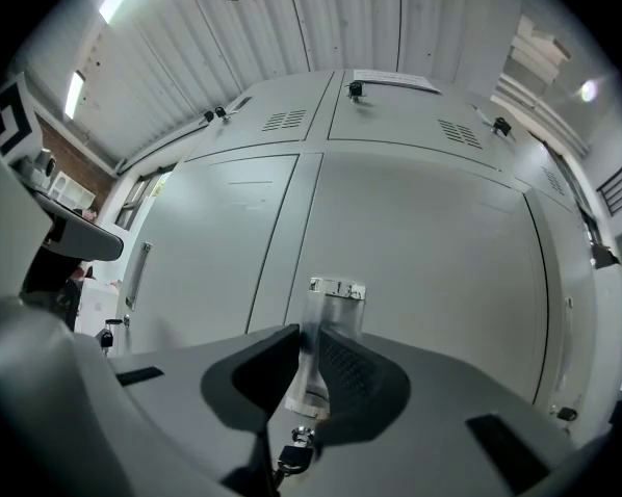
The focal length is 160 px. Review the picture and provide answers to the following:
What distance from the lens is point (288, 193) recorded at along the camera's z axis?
157 mm

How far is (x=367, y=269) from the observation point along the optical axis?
117mm

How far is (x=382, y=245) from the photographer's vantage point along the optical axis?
0.399 ft

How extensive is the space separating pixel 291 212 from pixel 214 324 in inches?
5.01

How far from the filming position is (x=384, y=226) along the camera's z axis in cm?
12.7

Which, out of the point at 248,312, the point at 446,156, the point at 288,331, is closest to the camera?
the point at 288,331

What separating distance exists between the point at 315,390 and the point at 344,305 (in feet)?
0.258

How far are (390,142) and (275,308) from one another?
0.736 feet

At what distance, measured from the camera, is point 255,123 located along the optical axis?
0.237 meters

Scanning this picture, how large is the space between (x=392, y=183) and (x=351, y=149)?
0.226 ft

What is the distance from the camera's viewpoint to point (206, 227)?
16.3 centimetres

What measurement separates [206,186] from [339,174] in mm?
182

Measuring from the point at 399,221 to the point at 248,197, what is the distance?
15.8 cm

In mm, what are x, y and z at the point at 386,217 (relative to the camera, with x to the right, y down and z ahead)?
(66, -27, 129)

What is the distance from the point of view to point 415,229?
0.397 ft

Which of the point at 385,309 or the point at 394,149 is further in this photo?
the point at 394,149

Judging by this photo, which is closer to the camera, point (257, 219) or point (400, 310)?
point (400, 310)

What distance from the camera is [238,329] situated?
0.117 m

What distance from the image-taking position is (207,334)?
0.391 ft

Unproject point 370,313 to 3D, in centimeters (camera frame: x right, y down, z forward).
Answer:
(4.4, 4.7, 10.6)

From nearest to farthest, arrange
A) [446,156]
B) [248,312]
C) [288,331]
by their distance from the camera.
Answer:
[288,331] < [248,312] < [446,156]

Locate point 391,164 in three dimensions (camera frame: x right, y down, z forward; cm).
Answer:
(8.8, -9.2, 15.0)

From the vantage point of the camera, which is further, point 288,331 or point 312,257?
point 312,257
